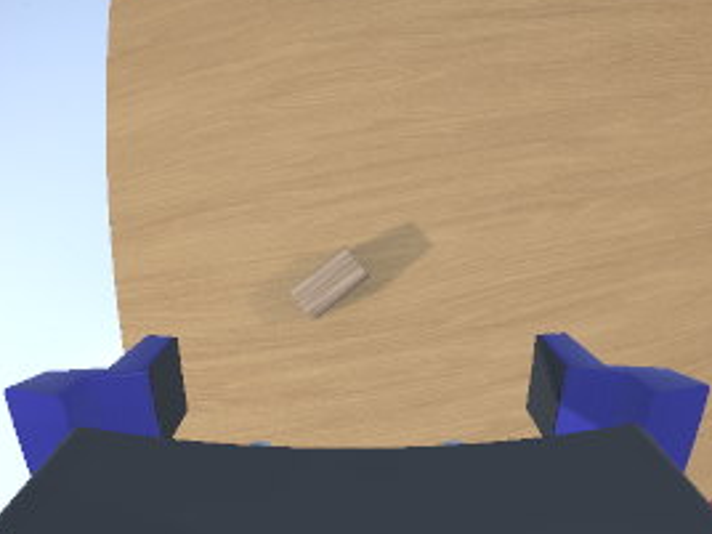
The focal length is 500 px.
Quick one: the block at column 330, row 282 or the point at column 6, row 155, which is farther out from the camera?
point at column 6, row 155

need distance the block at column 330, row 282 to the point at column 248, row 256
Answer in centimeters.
7.3

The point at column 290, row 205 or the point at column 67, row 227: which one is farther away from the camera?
point at column 67, row 227

